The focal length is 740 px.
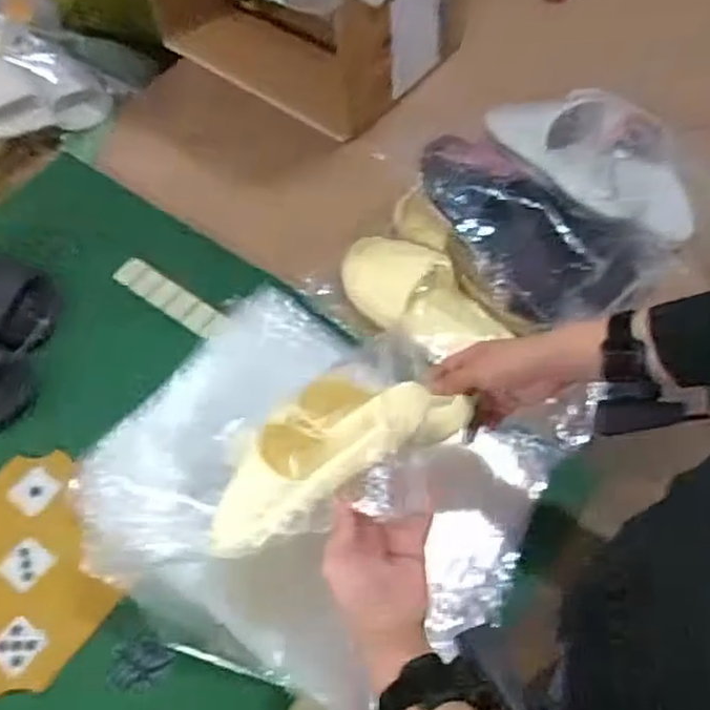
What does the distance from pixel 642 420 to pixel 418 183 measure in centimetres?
37.3

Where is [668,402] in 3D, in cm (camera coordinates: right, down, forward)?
(25.1, 3.8, 59.1)

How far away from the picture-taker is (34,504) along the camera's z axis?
2.591ft

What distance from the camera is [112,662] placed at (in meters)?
0.70

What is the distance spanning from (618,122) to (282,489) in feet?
1.94

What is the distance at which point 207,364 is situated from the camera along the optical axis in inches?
32.74

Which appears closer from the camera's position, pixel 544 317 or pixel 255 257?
pixel 544 317

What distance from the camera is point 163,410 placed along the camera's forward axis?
79.4cm

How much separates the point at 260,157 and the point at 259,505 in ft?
1.96

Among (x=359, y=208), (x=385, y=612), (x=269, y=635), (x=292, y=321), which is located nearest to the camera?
(x=385, y=612)

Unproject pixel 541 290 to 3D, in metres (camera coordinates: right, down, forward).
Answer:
(0.200, -0.069, 0.792)

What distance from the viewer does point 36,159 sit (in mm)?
1042

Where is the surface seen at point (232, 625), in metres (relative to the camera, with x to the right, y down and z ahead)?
(-0.112, 0.247, 0.678)

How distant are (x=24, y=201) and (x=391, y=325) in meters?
0.48

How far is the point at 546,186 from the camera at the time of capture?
808 mm

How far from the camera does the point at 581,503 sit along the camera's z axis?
0.75 meters

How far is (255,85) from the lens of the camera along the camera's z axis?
3.581ft

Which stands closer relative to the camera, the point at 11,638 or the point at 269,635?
the point at 269,635

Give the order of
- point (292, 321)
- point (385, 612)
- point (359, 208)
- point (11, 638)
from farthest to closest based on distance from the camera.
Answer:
point (359, 208) > point (292, 321) > point (11, 638) > point (385, 612)

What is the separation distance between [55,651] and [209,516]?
0.787 feet

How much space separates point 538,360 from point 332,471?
19.4 cm

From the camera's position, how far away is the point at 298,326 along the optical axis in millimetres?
843
